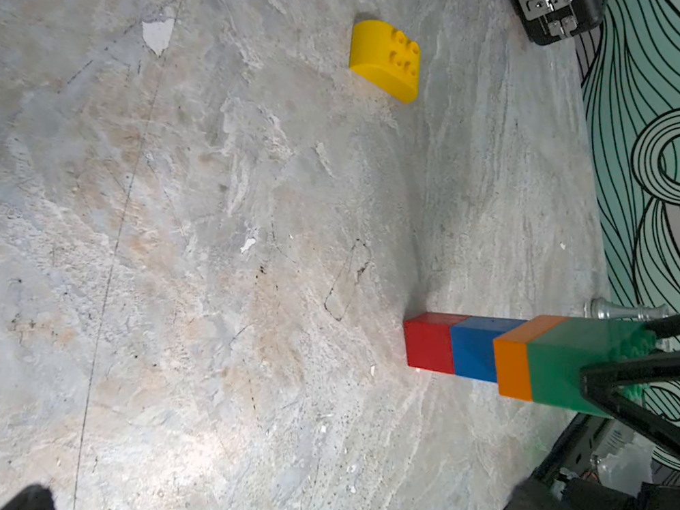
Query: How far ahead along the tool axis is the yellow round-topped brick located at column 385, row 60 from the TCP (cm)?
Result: 27 cm.
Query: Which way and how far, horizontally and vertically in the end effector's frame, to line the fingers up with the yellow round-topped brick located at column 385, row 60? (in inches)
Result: Right by 3 in, then up by 2 in.
